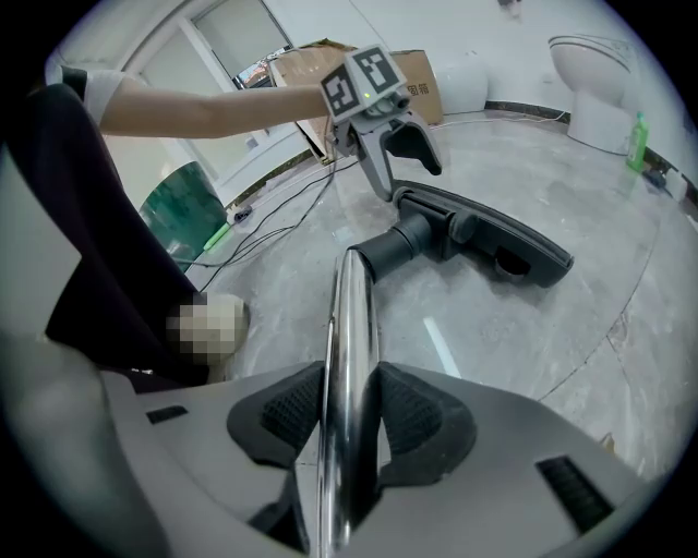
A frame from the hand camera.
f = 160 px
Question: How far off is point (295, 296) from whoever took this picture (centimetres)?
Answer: 23.6 cm from the camera.

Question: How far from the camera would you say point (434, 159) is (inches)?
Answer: That's 7.8 in.

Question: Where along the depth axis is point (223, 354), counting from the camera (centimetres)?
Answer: 21.0 cm from the camera.

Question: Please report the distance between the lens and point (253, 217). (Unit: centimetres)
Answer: The camera is 73.5 cm from point (253, 217).

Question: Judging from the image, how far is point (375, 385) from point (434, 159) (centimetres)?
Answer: Approximately 28.9 cm.

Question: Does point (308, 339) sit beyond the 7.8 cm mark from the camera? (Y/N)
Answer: Y

